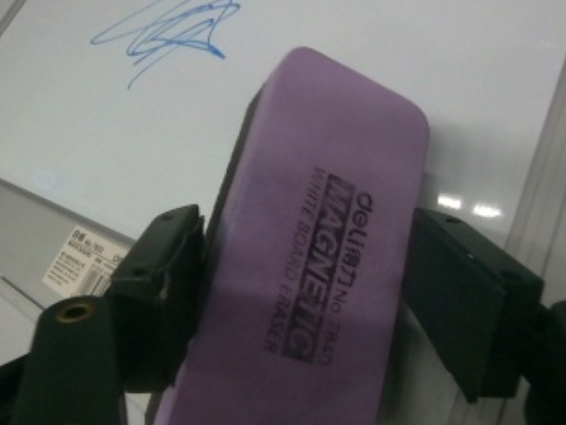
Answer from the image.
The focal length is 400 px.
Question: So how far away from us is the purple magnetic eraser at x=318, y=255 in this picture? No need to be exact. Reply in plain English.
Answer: The purple magnetic eraser at x=318, y=255 sits about 4 inches away.

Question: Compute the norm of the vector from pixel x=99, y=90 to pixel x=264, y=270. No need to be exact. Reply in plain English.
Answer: About 8 inches.

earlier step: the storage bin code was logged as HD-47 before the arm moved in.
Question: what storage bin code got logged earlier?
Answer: HD-47

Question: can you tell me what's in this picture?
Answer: a dark two-fingered gripper is around a purple deli whiteboard eraser, with a white board marked with a blue scribble behind it.

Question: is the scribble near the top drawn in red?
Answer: no, the scribble is blue.

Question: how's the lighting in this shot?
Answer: fairly dim, with some bright reflections

